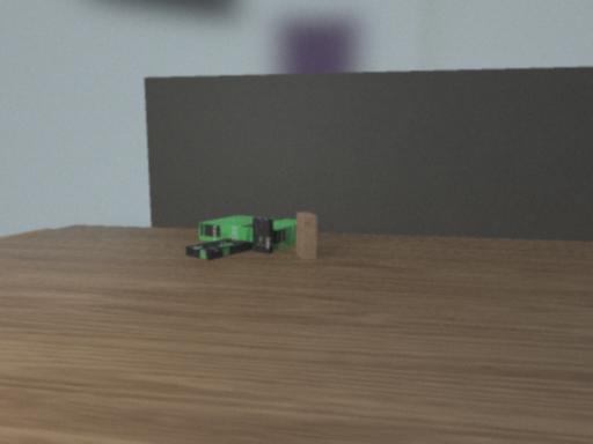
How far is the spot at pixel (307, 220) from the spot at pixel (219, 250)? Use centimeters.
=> 12.5 cm
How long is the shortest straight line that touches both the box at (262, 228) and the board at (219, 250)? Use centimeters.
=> 0.8 cm
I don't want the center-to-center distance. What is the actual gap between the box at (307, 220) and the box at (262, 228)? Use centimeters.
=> 3.3 cm
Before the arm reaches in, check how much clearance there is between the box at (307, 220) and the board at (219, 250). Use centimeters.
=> 6.9 cm
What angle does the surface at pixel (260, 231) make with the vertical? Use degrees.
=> 0°
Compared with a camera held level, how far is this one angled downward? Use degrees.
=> 8°
